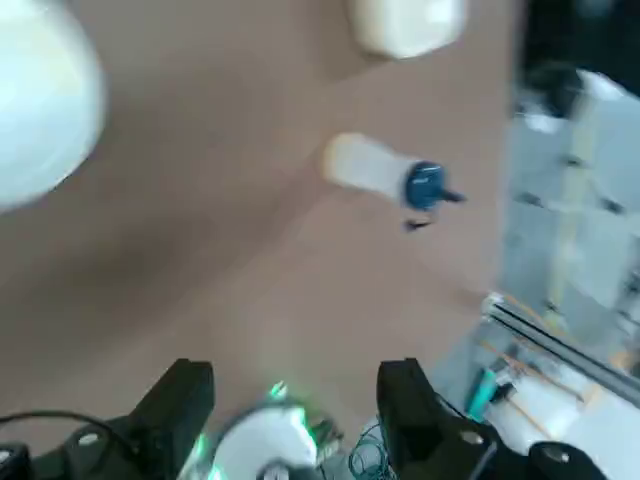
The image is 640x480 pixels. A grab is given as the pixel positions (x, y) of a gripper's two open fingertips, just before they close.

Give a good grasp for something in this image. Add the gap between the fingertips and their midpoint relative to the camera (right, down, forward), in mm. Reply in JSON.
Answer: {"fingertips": [[418, 213], [421, 141]], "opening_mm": 87, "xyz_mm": [110, -74, 439]}

